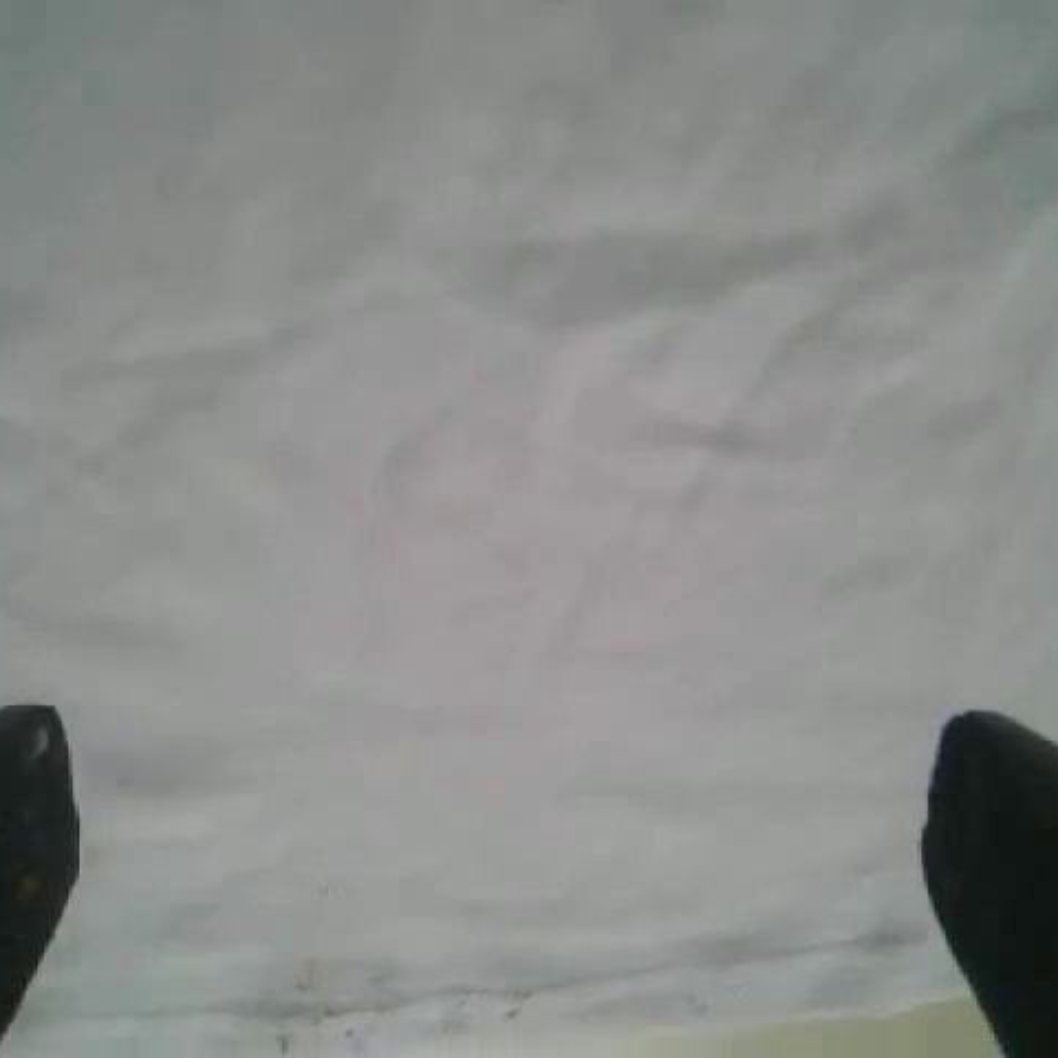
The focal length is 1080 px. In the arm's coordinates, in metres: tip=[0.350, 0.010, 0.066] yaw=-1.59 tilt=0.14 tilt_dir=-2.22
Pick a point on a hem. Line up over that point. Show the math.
Hem: at (505, 1003)
Spot straight below the gripper: (440, 471)
Offset right in the image ≈ 0.014 m
Offset up in the image ≈ -0.126 m
Image right, in the arm's axes = (cos(yaw), sin(yaw)) = (cos(-1.59), sin(-1.59)) = (-0.019, -1.000)
Image up, in the arm's axes = (-sin(yaw), cos(yaw)) = (1.000, -0.019)
Move = offset right * image right + offset up * image up = 0.014 * (-0.019, -1.000) + (-0.126) * (1.000, -0.019) = (-0.126, -0.012) m
Goal = tip + move = (0.350, 0.010) + (-0.126, -0.012) = (0.224, -0.002) m
Length of the move = sqrt((-0.126)^2 + (-0.012)^2) = 0.127 m
Lined up to begin with (within 0.02 m)? 0.127 >= 0.02, so no
